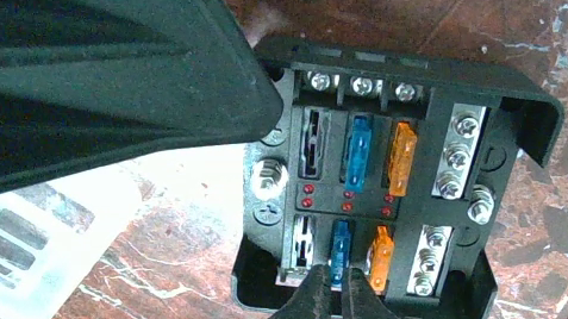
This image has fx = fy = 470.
(1) does the blue fuse at (x=360, y=129) fall within 2cm of gripper tips
Solution: No
(2) What lateral offset separates the fuse box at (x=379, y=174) from the gripper's fingertips in cm?
Solution: right 1.7
(3) Moving forward 4cm along where it's aimed, does the hand stay short of the screw at (x=405, y=93)?
Solution: No
(4) is the gripper right of the screw at (x=405, y=93)
Solution: No
